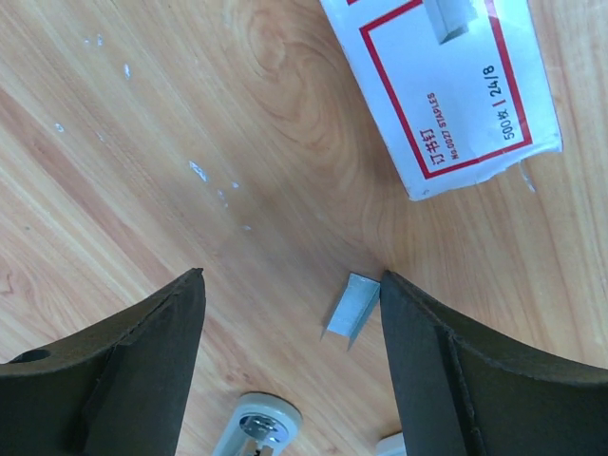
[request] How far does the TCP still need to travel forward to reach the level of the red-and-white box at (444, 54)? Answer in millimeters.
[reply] Around 8 mm forward.
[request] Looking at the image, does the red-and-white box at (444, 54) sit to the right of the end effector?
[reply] Yes
